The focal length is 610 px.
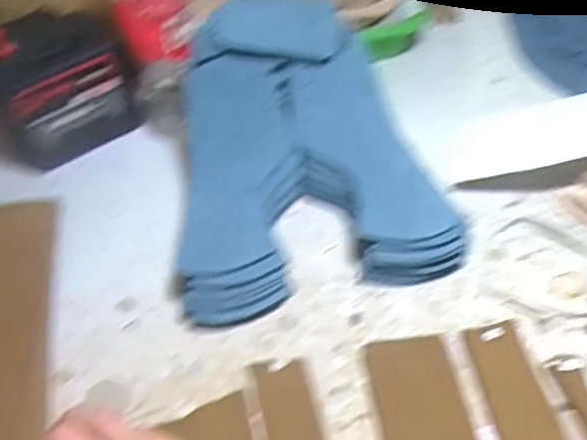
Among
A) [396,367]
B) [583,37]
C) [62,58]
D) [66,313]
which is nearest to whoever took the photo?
[396,367]

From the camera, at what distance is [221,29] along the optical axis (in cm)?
48.9

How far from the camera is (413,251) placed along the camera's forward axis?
1.404ft

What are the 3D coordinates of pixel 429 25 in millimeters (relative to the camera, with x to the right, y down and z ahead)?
(145, -207, 658)

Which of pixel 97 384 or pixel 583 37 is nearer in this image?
pixel 97 384

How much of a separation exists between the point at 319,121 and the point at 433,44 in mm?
222

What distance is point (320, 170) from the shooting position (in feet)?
1.59

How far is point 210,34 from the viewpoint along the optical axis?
1.603ft

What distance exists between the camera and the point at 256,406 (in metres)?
0.39

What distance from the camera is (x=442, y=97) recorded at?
0.58m

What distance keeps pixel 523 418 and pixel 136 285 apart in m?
0.28

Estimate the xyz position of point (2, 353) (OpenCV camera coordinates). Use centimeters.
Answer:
(-21.1, 9.8, 44.5)

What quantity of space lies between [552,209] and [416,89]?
7.19 inches

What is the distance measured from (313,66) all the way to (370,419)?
272 mm

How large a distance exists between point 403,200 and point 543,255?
0.371ft

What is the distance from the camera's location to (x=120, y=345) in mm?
424

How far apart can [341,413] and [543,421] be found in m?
0.12

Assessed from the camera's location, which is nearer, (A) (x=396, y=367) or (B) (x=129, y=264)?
(A) (x=396, y=367)

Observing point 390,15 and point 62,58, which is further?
point 390,15

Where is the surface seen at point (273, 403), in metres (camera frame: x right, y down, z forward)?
(-0.013, 0.117, 0.386)

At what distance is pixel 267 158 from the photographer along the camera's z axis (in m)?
0.48

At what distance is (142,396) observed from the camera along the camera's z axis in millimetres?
397

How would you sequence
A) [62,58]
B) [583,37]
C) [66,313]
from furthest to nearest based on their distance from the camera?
[583,37] → [62,58] → [66,313]
